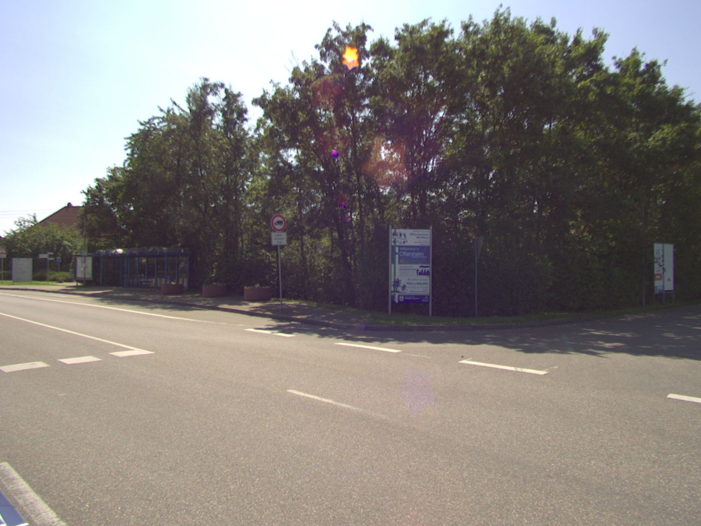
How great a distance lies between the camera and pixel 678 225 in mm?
25283

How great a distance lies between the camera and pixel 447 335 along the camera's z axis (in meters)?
11.4

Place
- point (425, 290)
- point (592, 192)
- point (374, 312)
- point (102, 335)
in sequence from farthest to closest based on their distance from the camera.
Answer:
point (592, 192) > point (374, 312) > point (425, 290) > point (102, 335)

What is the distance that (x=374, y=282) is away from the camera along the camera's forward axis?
650 inches

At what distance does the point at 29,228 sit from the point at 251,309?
63.2 meters

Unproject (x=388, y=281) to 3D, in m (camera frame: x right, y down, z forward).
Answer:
(1.22, 0.56, 14.85)

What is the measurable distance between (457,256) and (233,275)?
12791 mm

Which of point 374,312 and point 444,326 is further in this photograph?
point 374,312

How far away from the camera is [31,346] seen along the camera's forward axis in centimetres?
871

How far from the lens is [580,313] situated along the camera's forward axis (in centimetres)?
1751

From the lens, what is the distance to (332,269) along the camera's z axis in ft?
79.1

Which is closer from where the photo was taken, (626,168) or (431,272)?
(431,272)

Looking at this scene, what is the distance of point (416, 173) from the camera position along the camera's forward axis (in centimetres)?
1666

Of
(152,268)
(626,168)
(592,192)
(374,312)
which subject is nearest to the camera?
(374,312)

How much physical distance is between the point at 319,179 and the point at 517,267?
7.76 metres

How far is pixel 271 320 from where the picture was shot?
14.7 metres

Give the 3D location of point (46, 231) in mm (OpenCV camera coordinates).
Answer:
(-43352, -4435, 65596)

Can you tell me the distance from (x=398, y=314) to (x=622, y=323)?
7.33m

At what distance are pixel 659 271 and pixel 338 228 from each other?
17.1m

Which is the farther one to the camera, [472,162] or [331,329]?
[472,162]

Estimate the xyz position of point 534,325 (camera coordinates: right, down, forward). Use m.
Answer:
(5.52, 1.81, 13.93)

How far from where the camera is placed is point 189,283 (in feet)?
100

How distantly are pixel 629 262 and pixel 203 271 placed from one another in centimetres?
2388
